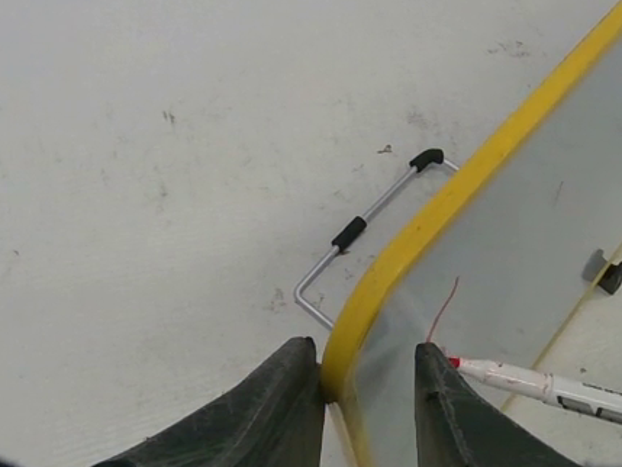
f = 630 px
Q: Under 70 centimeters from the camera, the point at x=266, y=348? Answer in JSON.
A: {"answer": true}
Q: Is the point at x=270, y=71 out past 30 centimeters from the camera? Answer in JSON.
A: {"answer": true}
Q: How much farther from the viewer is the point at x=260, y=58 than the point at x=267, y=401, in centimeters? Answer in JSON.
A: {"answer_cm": 39.8}
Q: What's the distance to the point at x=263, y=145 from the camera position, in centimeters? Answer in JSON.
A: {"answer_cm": 46.5}
